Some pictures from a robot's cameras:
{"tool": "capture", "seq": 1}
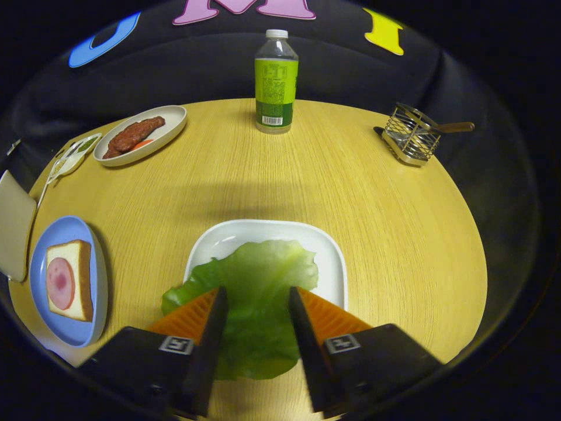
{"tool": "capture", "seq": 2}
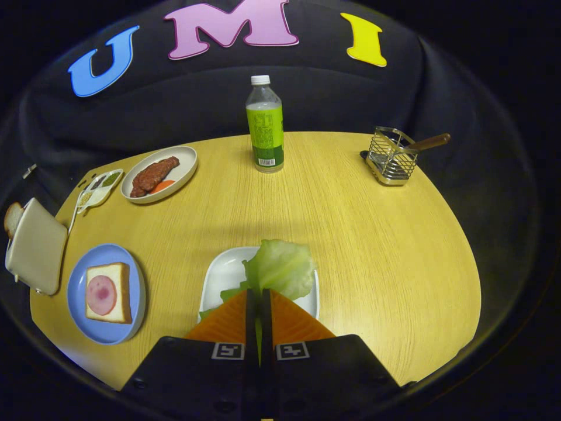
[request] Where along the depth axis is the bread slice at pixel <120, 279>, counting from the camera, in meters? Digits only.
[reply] 0.187
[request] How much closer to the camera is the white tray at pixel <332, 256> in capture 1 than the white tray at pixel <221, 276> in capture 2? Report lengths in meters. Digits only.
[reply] 0.055
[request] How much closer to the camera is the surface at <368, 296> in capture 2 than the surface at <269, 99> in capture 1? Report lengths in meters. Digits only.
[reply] 0.037
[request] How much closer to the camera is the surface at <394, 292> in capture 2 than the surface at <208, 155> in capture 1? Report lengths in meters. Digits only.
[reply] 0.061
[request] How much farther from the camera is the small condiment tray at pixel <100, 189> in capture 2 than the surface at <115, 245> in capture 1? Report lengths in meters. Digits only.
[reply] 0.203
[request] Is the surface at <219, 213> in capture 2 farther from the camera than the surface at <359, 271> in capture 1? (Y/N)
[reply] Y.
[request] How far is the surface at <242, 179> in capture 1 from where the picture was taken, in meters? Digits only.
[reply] 0.230
